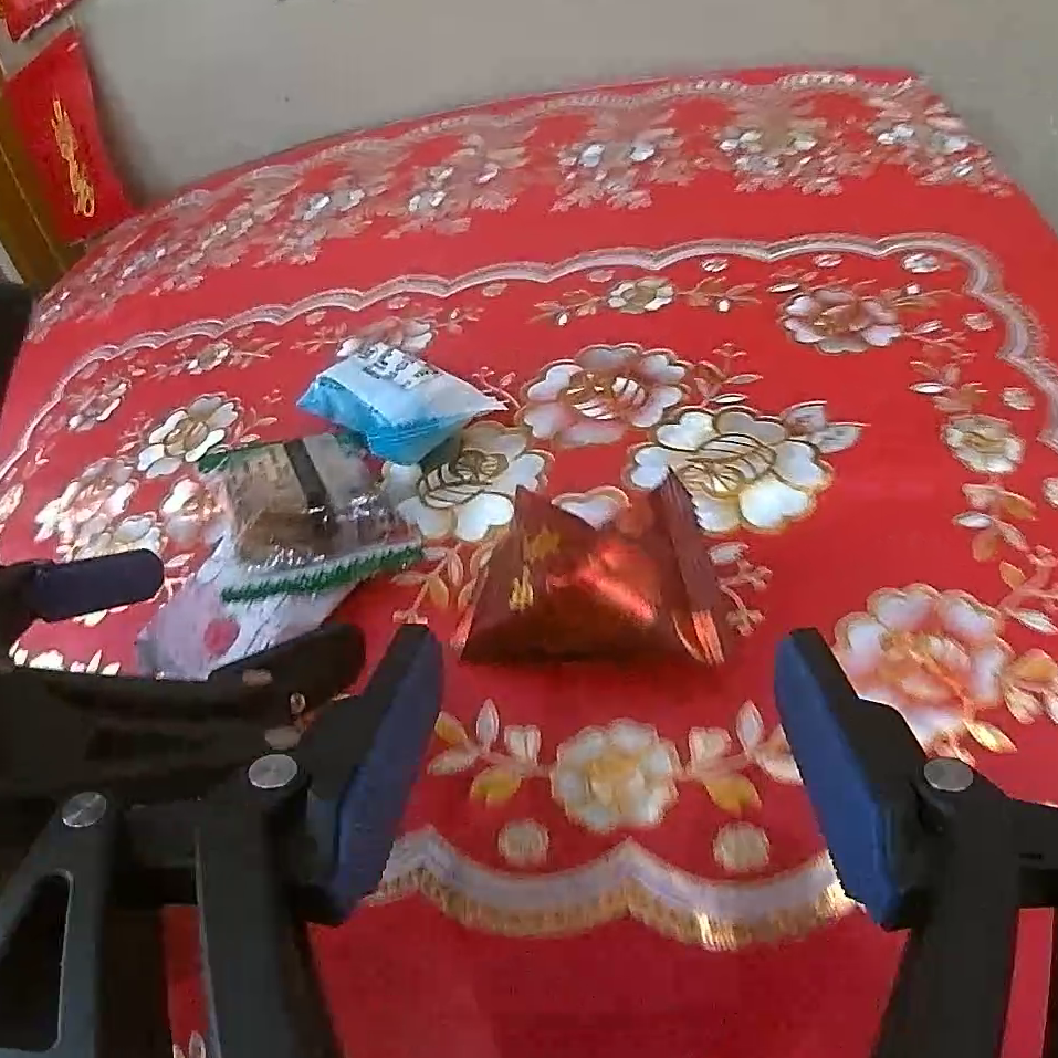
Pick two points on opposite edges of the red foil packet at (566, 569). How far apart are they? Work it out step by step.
Actual size: about 6.1 cm
Opposite edges: (484, 569), (715, 571)
Size in the image = sqrt((715 - 484)^2 + (571 - 569)^2) = 231 px
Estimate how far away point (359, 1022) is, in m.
0.12
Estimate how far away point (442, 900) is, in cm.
14.0
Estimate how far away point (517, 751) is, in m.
0.17
